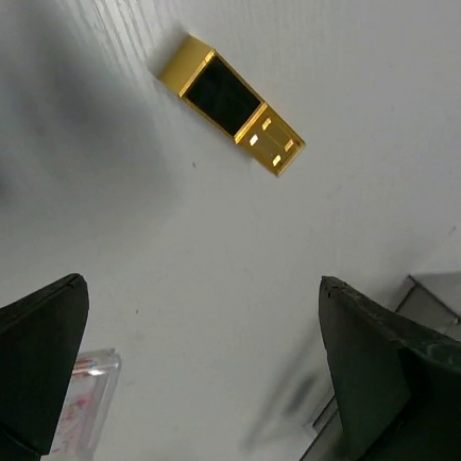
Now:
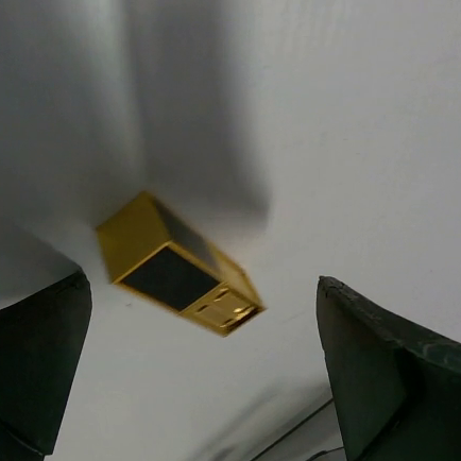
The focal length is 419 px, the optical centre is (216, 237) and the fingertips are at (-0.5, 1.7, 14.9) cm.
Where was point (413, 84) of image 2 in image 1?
out of view
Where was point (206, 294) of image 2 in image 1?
[253, 118]
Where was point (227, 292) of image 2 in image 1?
[271, 118]
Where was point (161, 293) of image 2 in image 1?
[216, 113]
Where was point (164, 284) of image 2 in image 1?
[217, 101]
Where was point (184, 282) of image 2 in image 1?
[232, 101]
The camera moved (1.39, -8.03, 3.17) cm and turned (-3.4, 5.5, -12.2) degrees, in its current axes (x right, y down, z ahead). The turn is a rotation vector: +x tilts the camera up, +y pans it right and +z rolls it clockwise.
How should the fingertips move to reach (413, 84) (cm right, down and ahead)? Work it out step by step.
Match in image 1: out of view, so can't triangulate
Depth by eye ≈ 14.5 cm
Right of the camera = (x − centre x) × depth ÷ focal length = (413 − 216) × 14.5 ÷ 419 = 6.8 cm
Down from the camera = (y − centre y) × depth ÷ focal length = (84 − 237) × 14.5 ÷ 419 = -5.3 cm
From the fingertips = (right, down, depth) − fingertips = (6.8, -5.3, 14.5) − (-0.5, 1.7, 14.9) = (7.3, -7.0, -0.4) cm
Would the fingertips close on that exact spot? no
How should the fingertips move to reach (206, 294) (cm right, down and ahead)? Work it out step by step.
Match in image 1: (253, 118)
Lens distortion: small
Corrected for the turn = (253, 118) rotated by (3.4, -5.5, 12.2) degrees = (241, 98)
Shift in y = 98 − 294 = -196 px
Pixels from centre = 98 − 237 = -139 px
Depth = (focal length × move down − pixels from centre × move ahead) ÷ shift = (419 × (-8.03) − (-139) × 3.17) ÷ (-196) = (-3364.57 − (-440.63)) ÷ (-196) = -2923.94 ÷ (-196) = 14.9 cm
Right of the camera = (x − centre x) × depth ÷ focal length = (206 − 216) × 14.9 ÷ 419 = -0.4 cm
Down from the camera = (y − centre y) × depth ÷ focal length = (294 − 237) × 14.9 ÷ 419 = 2.0 cm
From the fingertips = (right, down, depth) − fingertips = (-0.4, 2.0, 14.9) − (-0.5, 1.7, 14.9) = (0.1, 0.3, 0.0) cm
Would the fingertips close on that exact spot? yes
